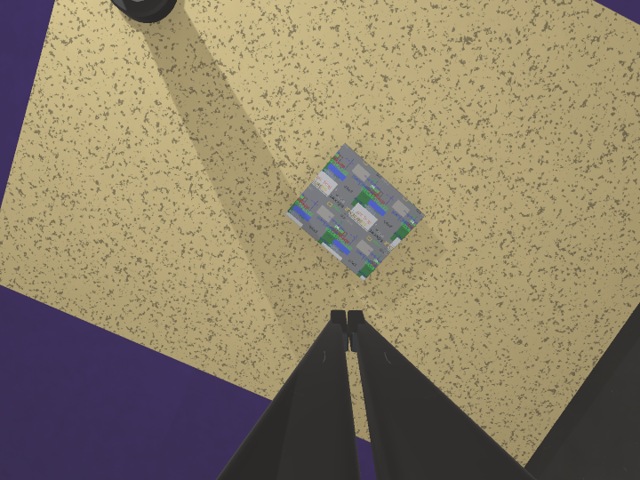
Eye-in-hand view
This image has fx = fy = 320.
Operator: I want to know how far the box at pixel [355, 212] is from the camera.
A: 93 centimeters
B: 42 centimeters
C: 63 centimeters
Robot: B
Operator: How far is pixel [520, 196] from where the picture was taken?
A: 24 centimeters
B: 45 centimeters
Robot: B
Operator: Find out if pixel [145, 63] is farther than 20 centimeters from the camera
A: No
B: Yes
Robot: B
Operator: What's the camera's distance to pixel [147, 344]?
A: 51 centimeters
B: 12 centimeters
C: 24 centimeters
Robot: A
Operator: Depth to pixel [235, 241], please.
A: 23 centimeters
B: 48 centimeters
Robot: B
